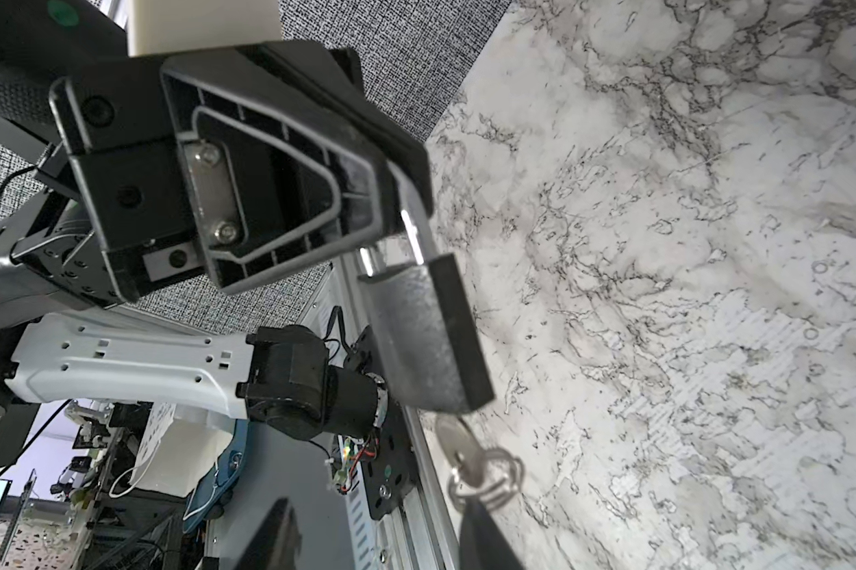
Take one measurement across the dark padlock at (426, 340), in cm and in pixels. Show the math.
Real size ≈ 2.8 cm
Edge pixels: (406, 266), (447, 412)
Size in pixels = sqrt((447 - 406)^2 + (412 - 266)^2) = 152 px
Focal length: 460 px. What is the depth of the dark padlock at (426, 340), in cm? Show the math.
Distance = focal length * real size / size in pixels = 460 * 2.8 / 152 = 8.5 cm
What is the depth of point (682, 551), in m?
0.229
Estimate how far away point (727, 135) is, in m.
0.280
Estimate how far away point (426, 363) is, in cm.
8.9
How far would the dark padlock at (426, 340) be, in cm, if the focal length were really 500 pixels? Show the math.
Distance = focal length * real size / size in pixels = 500 * 2.8 / 152 = 9.2 cm
